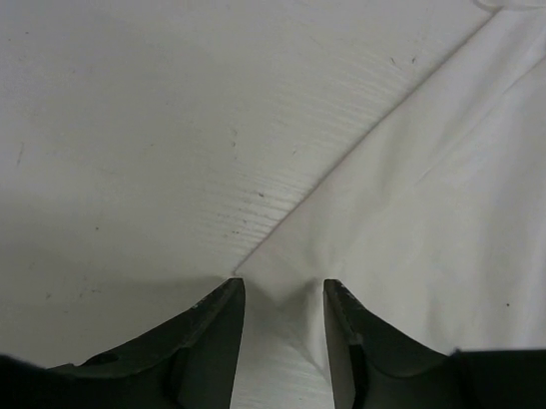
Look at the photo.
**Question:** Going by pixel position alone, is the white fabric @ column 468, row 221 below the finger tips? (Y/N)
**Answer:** N

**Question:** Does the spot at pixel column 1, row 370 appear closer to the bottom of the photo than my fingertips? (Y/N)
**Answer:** Y

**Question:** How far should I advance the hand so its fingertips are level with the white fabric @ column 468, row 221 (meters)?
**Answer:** 0.048 m

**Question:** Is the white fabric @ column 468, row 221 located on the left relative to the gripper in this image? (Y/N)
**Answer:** N

